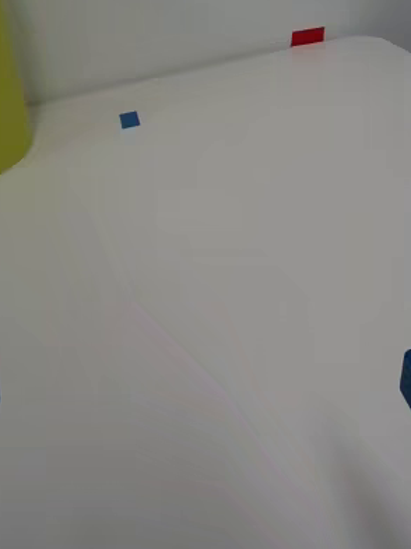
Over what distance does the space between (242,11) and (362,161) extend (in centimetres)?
29.6

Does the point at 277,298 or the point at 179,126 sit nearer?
the point at 277,298

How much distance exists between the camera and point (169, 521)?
240mm

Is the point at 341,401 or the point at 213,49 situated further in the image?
the point at 213,49

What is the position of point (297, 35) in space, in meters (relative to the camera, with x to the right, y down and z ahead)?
(0.113, -0.294, 0.649)

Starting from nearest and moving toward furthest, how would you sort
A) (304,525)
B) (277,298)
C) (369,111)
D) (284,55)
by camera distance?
(304,525) → (277,298) → (369,111) → (284,55)

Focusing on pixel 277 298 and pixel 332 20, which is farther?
pixel 332 20

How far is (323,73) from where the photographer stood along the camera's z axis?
0.58m

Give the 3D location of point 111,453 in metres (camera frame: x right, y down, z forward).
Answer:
(-0.045, 0.084, 0.270)

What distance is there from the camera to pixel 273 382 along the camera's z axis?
0.947 feet

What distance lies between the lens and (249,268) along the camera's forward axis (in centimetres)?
36.2

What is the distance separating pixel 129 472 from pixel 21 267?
0.19 meters

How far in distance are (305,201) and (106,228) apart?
152 mm

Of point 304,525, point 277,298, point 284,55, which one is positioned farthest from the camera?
point 284,55

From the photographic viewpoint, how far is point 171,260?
1.245ft

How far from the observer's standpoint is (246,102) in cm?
55.5

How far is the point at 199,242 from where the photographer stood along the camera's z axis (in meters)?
0.39

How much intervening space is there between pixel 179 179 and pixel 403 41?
1.353 ft

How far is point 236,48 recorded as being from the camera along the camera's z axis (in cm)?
64.7

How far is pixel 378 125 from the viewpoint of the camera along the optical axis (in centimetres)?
48.0

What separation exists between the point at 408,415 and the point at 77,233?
266 mm

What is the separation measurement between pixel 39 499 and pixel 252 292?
0.16 meters

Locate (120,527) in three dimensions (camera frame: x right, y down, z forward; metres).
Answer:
(-0.036, 0.106, 0.242)
